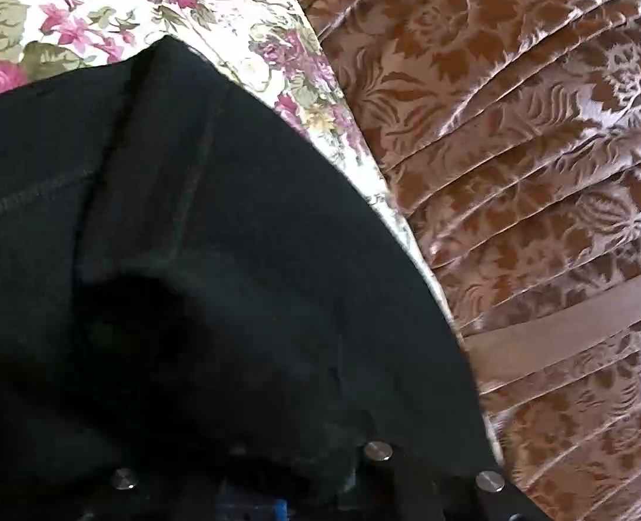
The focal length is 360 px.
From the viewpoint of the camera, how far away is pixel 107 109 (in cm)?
11.1

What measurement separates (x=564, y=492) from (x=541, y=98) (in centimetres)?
84.8

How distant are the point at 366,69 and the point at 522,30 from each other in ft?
0.765

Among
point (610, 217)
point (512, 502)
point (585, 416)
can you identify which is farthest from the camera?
point (585, 416)

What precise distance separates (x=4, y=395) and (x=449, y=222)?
569 mm

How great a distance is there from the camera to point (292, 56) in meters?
0.334

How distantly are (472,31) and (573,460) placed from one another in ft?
2.955

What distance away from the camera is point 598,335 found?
47.4 cm

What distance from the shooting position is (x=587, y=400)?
0.602m

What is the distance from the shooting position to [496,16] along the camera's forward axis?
0.348 metres

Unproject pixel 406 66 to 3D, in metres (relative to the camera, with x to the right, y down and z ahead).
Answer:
(0.120, -0.270, 0.441)

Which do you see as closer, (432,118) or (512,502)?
(512,502)

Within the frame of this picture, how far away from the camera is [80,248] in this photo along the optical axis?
0.091 metres

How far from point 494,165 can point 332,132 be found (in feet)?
0.874

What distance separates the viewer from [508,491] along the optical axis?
6.4cm

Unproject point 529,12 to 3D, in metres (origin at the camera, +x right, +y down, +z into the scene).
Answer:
(0.269, -0.321, 0.323)

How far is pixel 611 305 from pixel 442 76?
0.454 meters

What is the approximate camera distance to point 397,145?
508 mm

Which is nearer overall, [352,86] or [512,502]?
[512,502]

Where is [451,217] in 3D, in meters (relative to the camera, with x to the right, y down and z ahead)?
(0.205, -0.069, 0.540)

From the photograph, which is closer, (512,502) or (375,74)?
(512,502)

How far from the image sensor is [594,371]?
0.553 meters

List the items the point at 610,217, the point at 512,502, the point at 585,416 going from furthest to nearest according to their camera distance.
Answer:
1. the point at 585,416
2. the point at 610,217
3. the point at 512,502
